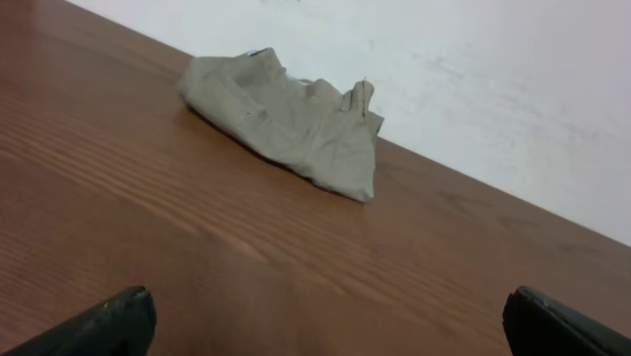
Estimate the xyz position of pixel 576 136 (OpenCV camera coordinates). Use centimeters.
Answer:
(41.0, -6.4, 56.5)

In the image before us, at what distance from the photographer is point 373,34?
21.73 inches

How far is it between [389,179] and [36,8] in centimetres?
57.0

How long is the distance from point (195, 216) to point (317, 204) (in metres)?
0.134

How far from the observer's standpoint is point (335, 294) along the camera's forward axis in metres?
0.324

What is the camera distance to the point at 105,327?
0.078 meters

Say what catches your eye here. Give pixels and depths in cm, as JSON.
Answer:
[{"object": "white wall", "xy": [480, 71], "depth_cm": 54.6}]

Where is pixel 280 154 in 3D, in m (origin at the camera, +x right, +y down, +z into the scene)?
(-0.040, -0.028, 0.438)

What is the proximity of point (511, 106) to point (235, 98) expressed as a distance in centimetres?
41.4

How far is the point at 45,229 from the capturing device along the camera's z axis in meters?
0.280

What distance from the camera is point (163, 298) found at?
26.8 cm

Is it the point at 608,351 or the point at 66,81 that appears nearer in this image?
the point at 608,351

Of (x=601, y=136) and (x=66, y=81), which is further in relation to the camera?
(x=601, y=136)

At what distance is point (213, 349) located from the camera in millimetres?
251

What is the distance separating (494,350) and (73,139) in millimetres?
441

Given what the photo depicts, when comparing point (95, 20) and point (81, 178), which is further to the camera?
point (95, 20)

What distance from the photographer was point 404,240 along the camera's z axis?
1.377 ft

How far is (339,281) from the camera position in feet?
1.109
